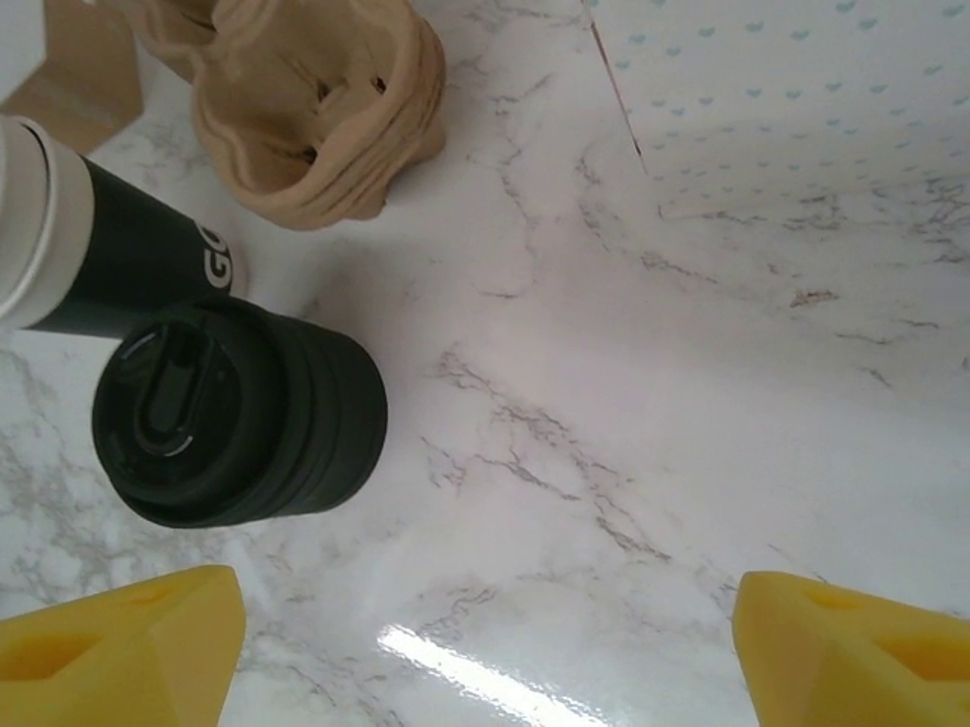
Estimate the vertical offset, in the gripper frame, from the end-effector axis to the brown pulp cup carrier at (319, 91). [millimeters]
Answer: 74 up
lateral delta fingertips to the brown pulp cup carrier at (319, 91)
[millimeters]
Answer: 83 to the left
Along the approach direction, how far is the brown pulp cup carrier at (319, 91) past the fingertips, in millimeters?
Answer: 244
